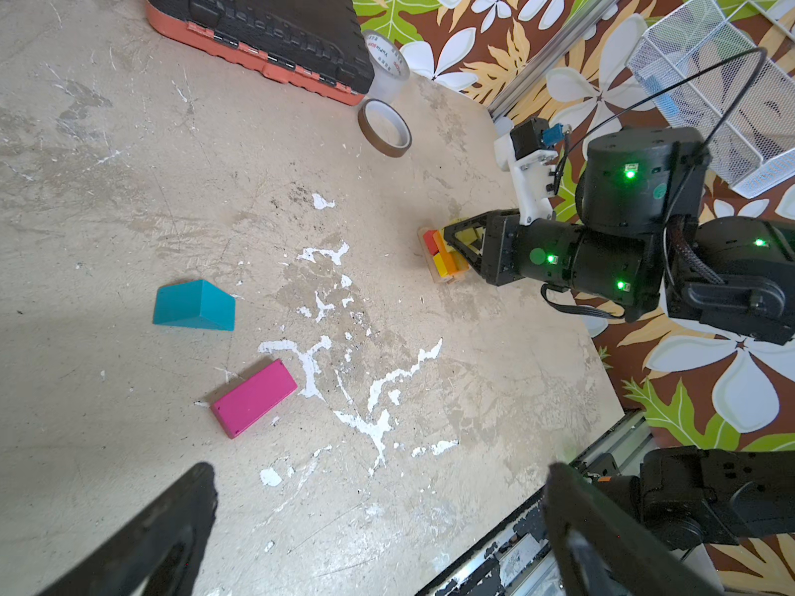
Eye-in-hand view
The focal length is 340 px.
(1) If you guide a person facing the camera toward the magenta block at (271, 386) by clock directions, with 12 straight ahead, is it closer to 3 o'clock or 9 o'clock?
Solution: 3 o'clock
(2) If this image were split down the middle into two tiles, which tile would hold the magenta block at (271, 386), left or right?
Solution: left
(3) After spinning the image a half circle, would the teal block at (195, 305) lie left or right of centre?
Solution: right
